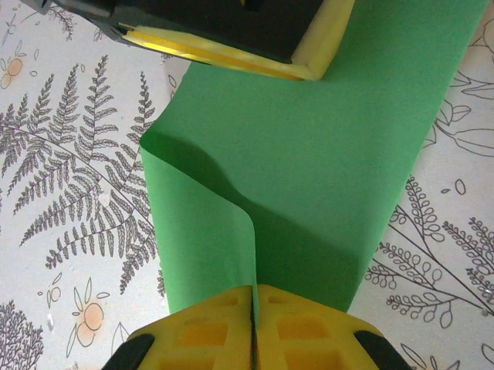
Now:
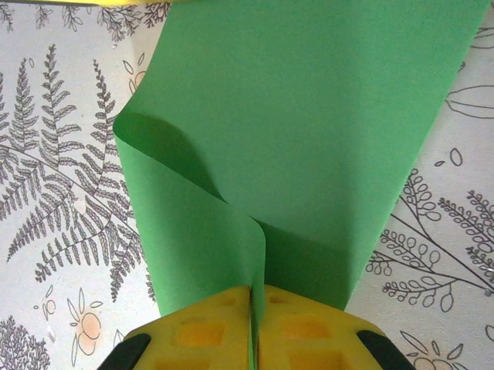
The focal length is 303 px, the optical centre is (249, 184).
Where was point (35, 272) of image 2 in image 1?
[46, 258]
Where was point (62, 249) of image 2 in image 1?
[79, 238]
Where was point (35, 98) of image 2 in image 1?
[79, 98]
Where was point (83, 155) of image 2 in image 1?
[116, 153]
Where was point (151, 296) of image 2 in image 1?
[160, 291]
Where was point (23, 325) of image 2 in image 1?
[23, 311]
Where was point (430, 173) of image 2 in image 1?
[436, 199]
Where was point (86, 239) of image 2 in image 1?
[105, 230]
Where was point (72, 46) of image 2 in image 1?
[123, 58]
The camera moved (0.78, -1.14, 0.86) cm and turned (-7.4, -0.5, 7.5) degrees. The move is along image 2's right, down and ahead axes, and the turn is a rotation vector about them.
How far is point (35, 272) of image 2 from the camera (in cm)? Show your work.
In image 1: (46, 258)
Lens distortion: small
With the camera's turn undone = (46, 258) rotated by (7.4, 0.5, -7.5) degrees = (64, 242)
Shift in y = 242 - 272 = -30 px
Pixels from centre = 242 - 184 = 58 px
Depth = (focal length * move down - pixels from centre * move ahead) / shift = (303 * (-1.14) - 58 * 0.86) / (-30) = (-345.42 - 49.88) / (-30) = -395.3 / (-30) = 13.2 cm
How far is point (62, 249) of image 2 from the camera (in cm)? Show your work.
In image 1: (79, 238)
Lens distortion: small
With the camera's turn undone = (79, 238) rotated by (7.4, 0.5, -7.5) degrees = (91, 219)
Shift in y = 219 - 249 = -30 px
Pixels from centre = 219 - 184 = 35 px
Depth = (focal length * move down - pixels from centre * move ahead) / shift = (303 * (-1.14) - 35 * 0.86) / (-30) = (-345.42 - 30.1) / (-30) = -375.52 / (-30) = 12.5 cm
